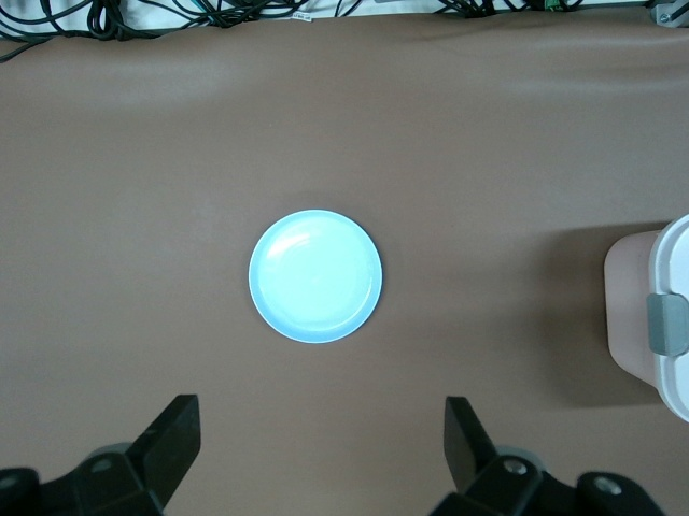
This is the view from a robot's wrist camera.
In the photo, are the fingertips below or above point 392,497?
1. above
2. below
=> 1
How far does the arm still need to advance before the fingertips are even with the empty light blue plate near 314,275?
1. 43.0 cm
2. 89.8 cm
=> 1
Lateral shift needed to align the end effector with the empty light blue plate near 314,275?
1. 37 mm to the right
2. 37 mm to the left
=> 2
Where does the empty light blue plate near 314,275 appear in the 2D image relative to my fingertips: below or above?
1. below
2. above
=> 2
